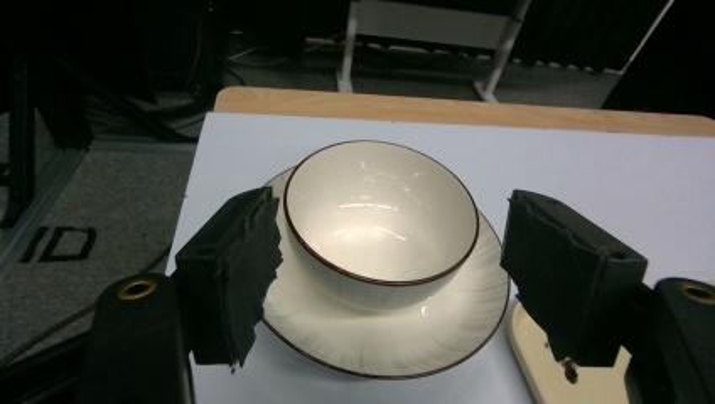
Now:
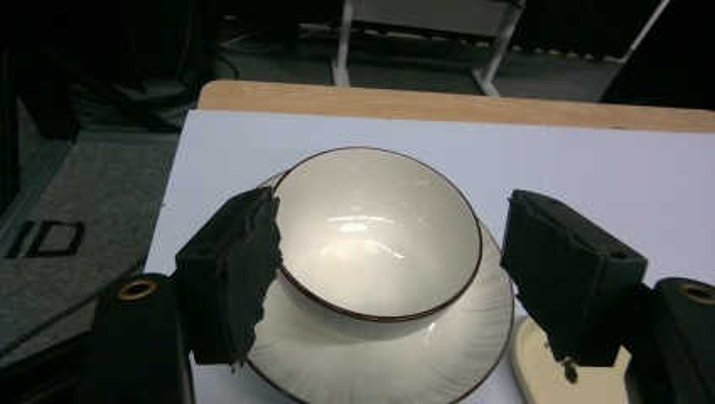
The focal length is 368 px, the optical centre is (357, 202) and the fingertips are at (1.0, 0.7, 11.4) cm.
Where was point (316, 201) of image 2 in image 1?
[327, 190]
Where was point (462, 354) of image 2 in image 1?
[461, 327]
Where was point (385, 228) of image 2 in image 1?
[390, 215]
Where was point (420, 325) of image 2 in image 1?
[423, 295]
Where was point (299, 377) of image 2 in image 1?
[315, 343]
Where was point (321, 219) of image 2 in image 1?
[332, 206]
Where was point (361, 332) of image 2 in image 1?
[370, 299]
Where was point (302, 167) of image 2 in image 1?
[312, 159]
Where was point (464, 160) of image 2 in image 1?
[464, 159]
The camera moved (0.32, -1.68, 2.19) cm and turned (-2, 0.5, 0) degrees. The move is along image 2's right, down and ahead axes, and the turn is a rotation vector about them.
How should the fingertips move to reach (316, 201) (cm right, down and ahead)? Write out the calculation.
Same point in image 1: (327, 190)
Lens distortion: small
Corrected for the turn = (327, 190) rotated by (2, -0.5, 0) degrees = (324, 177)
Disparity in y = 177 − 201 = -24 px
Pixels from centre = 177 − 202 = -25 px
Depth = (focal length × move down − pixels from centre × move ahead) / disparity = (368 × (-1.68) − (-25) × 2.19) / (-24) = (-618.24 − (-54.75)) / (-24) = -563.49 / (-24) = 23.5 cm
Right of the camera = (x − centre x) × depth / focal length = (316 − 357) × 23.5 / 368 = -2.6 cm
Down from the camera = (y − centre y) × depth / focal length = (201 − 202) × 23.5 / 368 = -0.1 cm
Offset = (right, down, depth) − fingertips = (-2.6, -0.1, 23.5) − (1.0, 0.7, 11.4) = (-3.6, -0.8, 12.1) cm
Between the fingers? no
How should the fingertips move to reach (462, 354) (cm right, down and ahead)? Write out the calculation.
Same point in image 1: (461, 327)
Lens distortion: small
Corrected for the turn = (461, 327) rotated by (2, -0.5, 0) degrees = (456, 313)
Disparity in y = 313 − 354 = -41 px
Pixels from centre = 313 − 202 = 111 px
Depth = (focal length × move down − pixels from centre × move ahead) / disparity = (368 × (-1.68) − 111 × 2.19) / (-41) = (-618.24 − 243.09) / (-41) = -861.33 / (-41) = 21.0 cm
Right of the camera ≈ 6.1 cm
Down from the camera ≈ 8.8 cm
Offset = (right, down, depth) − fingertips = (6.1, 8.8, 21.0) − (1.0, 0.7, 11.4) = (5.1, 8.1, 9.6) cm
Between the fingers? no
